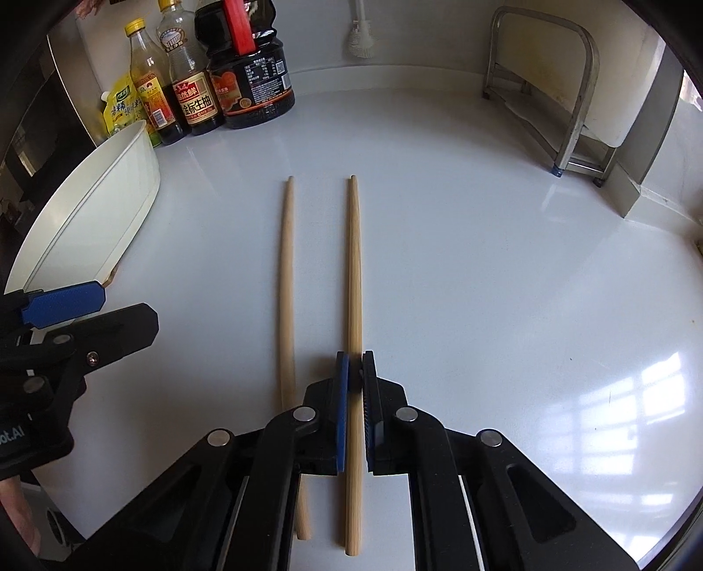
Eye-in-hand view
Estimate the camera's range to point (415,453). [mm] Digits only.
63
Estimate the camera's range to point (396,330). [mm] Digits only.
135
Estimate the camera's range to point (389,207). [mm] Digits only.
177
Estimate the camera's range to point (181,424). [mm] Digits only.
117
